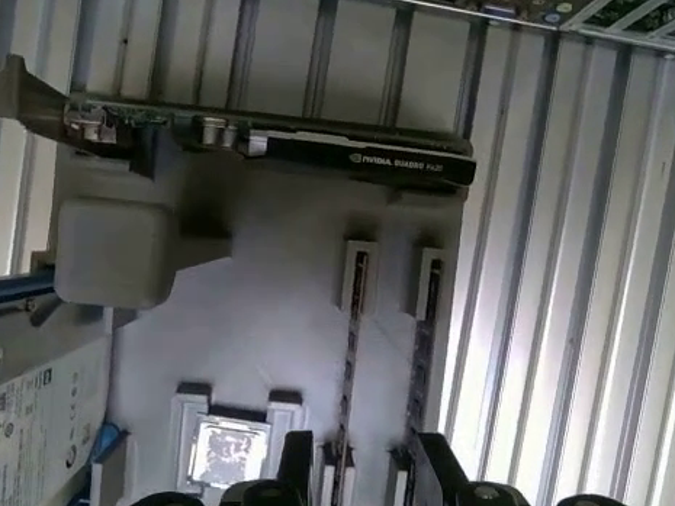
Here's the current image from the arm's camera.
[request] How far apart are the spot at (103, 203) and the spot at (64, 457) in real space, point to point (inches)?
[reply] 5.6 inches.
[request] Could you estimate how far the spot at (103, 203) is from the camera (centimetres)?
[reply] 15.1 centimetres.
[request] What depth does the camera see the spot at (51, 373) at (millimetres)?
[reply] 219 millimetres.
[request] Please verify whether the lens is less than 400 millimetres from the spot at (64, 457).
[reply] Yep.
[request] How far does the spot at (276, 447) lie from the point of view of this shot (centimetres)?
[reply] 28.3 centimetres.
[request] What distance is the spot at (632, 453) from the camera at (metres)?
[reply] 0.314 metres.
